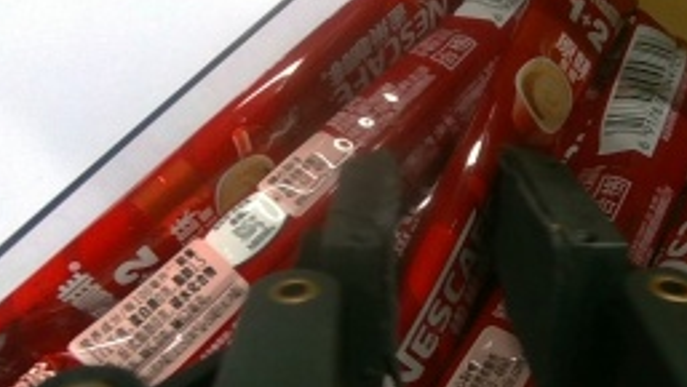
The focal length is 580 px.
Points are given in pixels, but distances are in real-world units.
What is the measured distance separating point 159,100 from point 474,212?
13.2 centimetres

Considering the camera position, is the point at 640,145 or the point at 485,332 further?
the point at 640,145

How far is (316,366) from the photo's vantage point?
0.188 feet

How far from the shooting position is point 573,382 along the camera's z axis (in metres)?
0.071

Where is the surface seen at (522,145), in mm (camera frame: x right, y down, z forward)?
(29, -8, 90)

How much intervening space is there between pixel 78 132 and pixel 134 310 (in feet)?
0.336

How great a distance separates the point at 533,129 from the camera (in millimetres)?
92

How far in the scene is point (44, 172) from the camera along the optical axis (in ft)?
0.563

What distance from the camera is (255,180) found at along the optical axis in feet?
0.353

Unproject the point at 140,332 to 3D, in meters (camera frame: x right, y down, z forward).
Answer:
(-0.031, 0.021, 0.095)

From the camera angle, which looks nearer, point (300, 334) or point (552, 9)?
point (300, 334)

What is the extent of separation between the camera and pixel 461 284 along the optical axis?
0.279ft

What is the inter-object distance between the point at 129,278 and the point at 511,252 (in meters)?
0.061

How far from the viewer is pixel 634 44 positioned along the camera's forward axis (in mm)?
119

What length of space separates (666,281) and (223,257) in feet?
0.219

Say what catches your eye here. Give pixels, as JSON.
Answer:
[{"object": "clear tray", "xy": [97, 188]}]

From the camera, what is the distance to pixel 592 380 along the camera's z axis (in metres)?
0.071

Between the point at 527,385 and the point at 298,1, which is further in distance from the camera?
the point at 298,1
